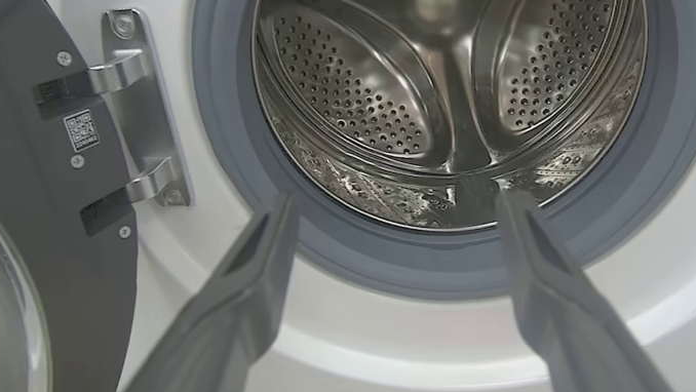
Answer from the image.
<question>Along the viewing direction, how far away is the point at column 120, row 298? Use centimeters. Tell me briefly.</question>
<answer>Roughly 35.2 cm from the viewpoint.</answer>
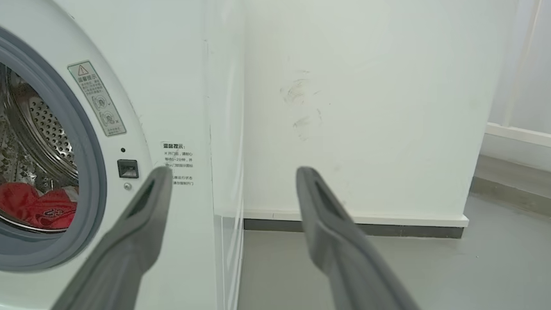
<question>Along the viewing direction, how far away is the clothes seen at column 36, row 207? Use centimeters. Tell me briefly.</question>
<answer>Roughly 58.1 cm from the viewpoint.</answer>
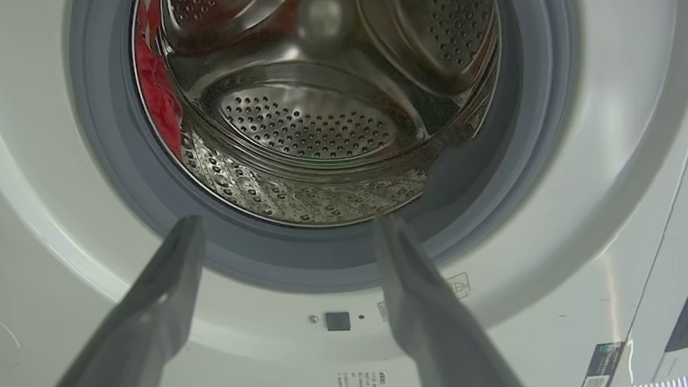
<question>Along the viewing direction, how far away is the point at column 364, row 39? Use centimeters. Tell me briefly.</question>
<answer>Roughly 65.6 cm from the viewpoint.</answer>
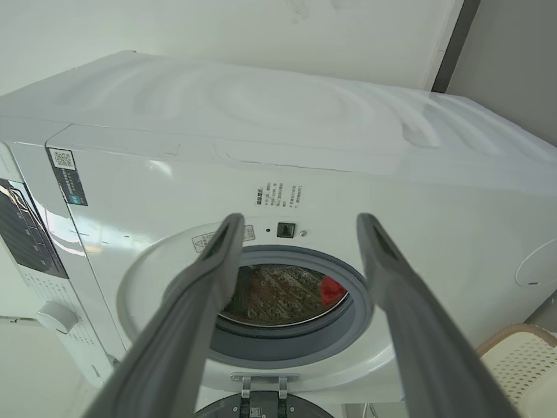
<question>Along the viewing direction, how far away is the point at column 62, row 292? Use centimeters. Tell me briefly.</question>
<answer>Roughly 42.5 cm from the viewpoint.</answer>
